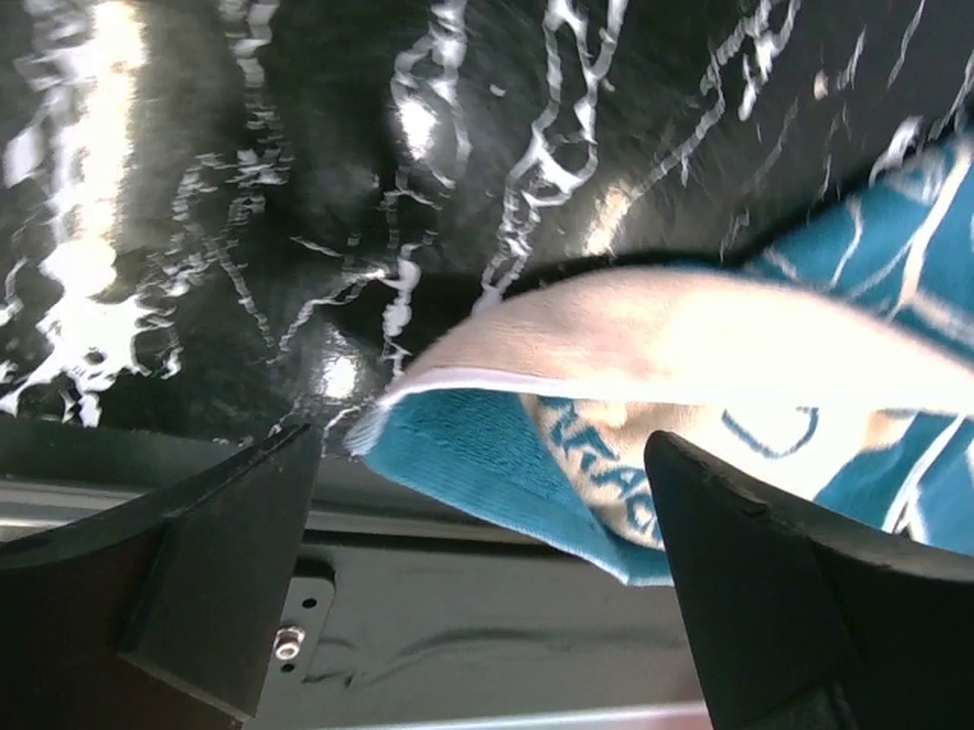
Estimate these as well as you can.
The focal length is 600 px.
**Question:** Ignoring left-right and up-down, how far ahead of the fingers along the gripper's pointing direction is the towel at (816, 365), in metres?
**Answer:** Still 0.086 m.

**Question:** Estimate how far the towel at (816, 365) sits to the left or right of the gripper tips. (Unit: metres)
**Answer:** 0.143 m right or so.

